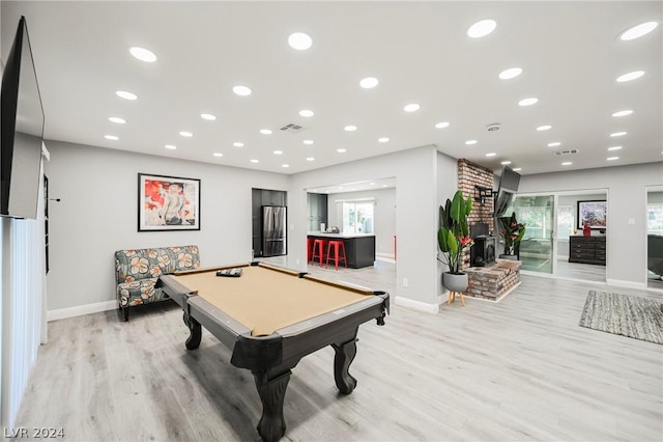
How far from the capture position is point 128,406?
2.05 meters

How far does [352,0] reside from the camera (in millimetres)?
1354

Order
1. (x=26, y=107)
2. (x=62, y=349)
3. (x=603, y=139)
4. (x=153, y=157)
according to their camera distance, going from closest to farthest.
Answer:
(x=26, y=107) → (x=62, y=349) → (x=603, y=139) → (x=153, y=157)

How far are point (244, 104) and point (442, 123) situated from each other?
2.21 metres

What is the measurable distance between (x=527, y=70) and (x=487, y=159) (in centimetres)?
340

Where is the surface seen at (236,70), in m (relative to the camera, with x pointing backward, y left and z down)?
(-2.00, 0.70, -1.12)

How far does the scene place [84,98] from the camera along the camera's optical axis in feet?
8.12

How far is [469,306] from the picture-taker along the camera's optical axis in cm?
439

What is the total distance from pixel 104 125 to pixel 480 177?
250 inches

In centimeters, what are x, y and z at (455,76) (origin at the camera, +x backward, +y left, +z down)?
(-209, -96, -112)

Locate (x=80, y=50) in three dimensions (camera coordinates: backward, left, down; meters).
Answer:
(-1.75, 1.64, -1.11)

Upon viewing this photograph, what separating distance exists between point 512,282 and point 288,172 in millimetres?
5436

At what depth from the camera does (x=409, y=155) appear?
171 inches

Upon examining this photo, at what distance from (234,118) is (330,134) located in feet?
3.94

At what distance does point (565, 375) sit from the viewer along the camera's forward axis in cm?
246

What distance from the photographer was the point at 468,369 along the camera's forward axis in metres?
2.55

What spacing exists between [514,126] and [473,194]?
2384mm

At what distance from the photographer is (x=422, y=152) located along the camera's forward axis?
13.7 ft

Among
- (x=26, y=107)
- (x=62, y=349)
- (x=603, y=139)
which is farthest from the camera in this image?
(x=603, y=139)

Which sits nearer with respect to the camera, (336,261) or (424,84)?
(424,84)

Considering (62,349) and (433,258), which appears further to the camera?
(433,258)

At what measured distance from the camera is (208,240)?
531 centimetres

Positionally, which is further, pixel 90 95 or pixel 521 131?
pixel 521 131
